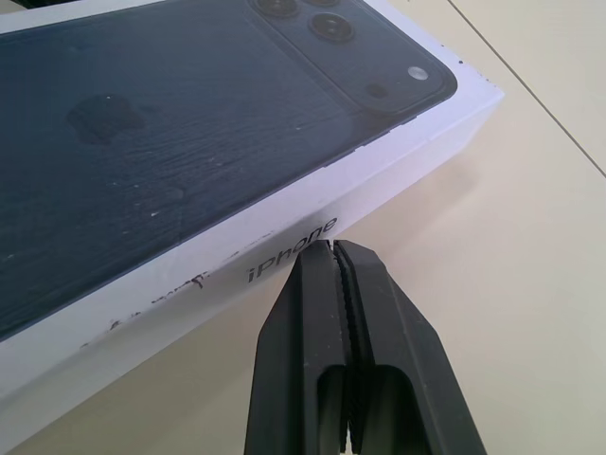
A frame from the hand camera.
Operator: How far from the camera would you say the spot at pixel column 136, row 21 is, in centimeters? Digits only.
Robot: 10.5
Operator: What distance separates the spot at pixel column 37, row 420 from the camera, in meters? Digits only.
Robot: 0.078
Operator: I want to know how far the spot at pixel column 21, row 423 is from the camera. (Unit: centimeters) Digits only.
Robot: 7.5
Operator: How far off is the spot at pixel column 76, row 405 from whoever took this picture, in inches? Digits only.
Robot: 3.3
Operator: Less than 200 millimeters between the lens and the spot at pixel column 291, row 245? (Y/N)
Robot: Y.
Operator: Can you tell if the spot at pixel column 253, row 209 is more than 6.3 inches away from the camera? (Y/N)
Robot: N.
